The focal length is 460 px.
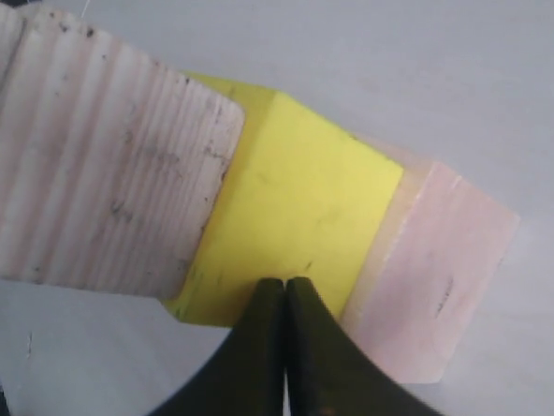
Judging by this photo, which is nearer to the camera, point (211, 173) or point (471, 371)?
point (211, 173)

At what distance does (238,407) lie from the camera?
0.067m

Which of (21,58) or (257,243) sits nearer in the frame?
(21,58)

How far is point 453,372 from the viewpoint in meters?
0.203

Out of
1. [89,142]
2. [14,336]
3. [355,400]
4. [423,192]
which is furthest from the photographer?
[14,336]

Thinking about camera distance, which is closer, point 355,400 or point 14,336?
point 355,400

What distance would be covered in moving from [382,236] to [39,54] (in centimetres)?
10.3

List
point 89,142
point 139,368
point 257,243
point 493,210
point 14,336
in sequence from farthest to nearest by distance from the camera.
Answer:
point 14,336, point 139,368, point 493,210, point 257,243, point 89,142

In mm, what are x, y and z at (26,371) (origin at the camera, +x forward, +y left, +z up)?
(503, 265, -172)

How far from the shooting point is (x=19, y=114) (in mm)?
80

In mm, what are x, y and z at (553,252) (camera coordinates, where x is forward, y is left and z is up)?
(188, -111, -18)

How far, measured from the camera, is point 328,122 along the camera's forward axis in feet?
0.384

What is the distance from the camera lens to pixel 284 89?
327 mm

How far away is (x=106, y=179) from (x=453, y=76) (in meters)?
0.200

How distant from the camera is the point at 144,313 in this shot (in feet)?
1.240

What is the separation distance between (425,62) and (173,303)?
20.2 centimetres

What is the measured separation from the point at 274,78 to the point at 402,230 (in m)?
0.226

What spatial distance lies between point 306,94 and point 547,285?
0.186m

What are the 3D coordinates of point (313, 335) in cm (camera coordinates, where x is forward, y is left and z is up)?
(8.8, -0.7, -2.4)

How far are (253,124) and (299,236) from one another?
0.034 meters

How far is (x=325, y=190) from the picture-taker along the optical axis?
12.4 cm

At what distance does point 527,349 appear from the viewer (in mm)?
187

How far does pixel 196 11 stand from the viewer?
44.6 cm
